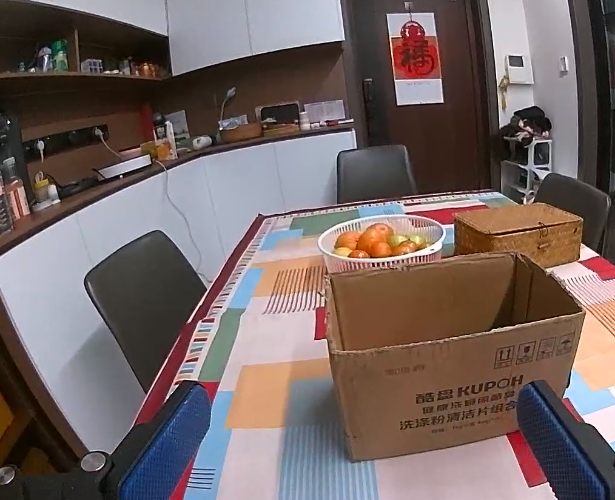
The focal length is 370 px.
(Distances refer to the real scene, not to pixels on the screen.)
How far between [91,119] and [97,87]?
0.167 m

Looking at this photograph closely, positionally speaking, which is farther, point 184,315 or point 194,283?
point 194,283

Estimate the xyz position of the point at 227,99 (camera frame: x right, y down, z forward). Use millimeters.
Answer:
(-535, -957, 2222)

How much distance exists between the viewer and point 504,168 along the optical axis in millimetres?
2219

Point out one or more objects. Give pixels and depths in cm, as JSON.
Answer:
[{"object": "open brown cardboard box", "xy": [453, 351], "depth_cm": 27.1}, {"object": "shut woven wicker box", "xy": [518, 233], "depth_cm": 60.1}]

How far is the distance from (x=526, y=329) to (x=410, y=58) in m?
2.447

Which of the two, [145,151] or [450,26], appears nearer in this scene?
[145,151]

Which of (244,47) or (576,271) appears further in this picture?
(244,47)

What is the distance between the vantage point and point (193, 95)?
2238mm

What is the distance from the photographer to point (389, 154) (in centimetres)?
182.4

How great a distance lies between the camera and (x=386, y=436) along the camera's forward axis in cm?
31.4

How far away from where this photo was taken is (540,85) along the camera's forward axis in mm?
1909

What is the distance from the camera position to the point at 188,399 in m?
0.103

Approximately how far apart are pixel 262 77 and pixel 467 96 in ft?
4.539

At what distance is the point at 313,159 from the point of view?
6.775 ft

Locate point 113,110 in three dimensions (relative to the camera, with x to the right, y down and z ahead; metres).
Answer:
(-1.126, -0.794, 1.815)

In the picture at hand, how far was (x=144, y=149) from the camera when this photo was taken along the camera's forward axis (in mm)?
1816

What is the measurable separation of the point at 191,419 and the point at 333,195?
2061mm
